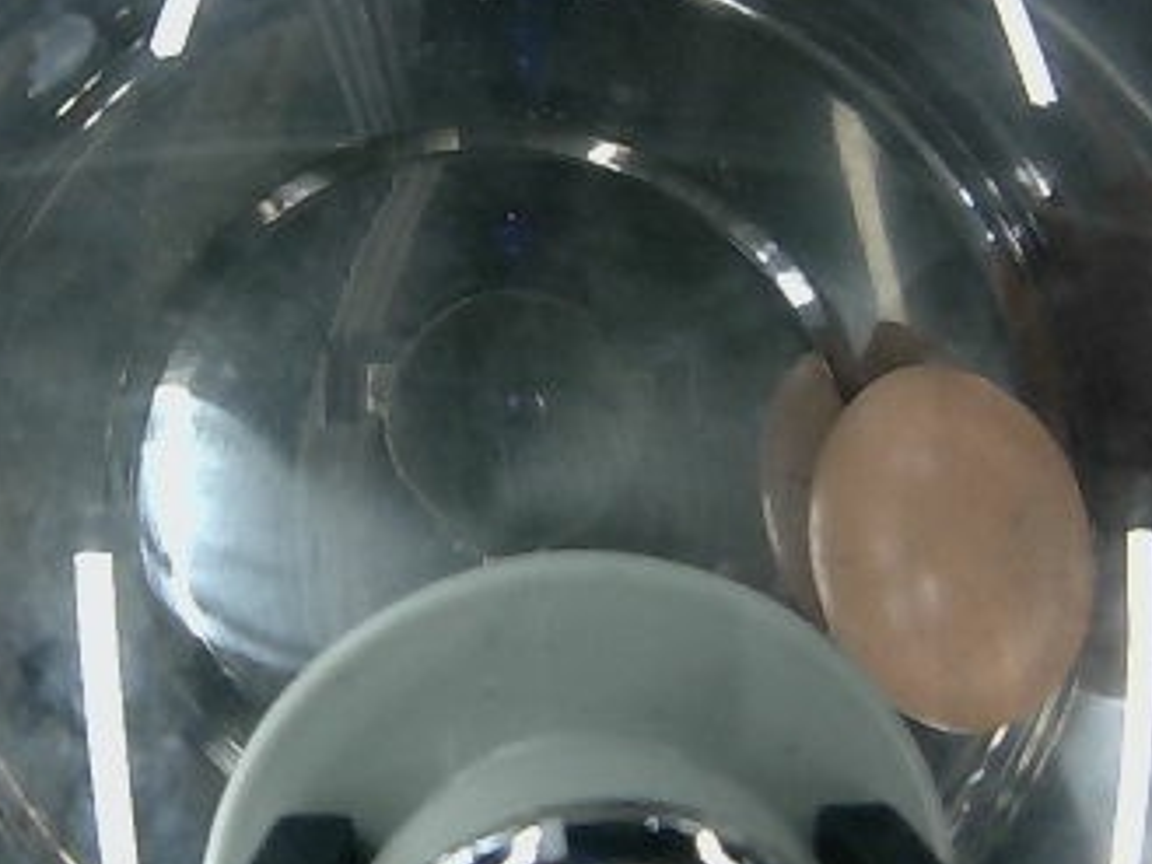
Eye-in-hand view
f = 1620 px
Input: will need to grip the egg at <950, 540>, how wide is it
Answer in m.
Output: The egg at <950, 540>: about 0.042m.
